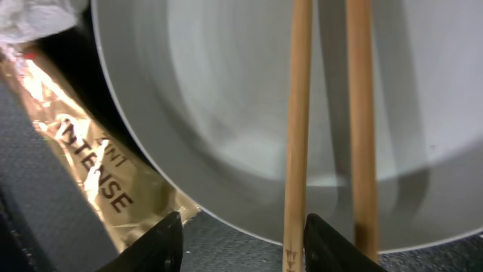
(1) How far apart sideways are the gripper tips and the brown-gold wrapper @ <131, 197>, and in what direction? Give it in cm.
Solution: left: 5.3 cm
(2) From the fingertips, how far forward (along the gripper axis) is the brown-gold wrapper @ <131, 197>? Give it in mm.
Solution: approximately 24 mm
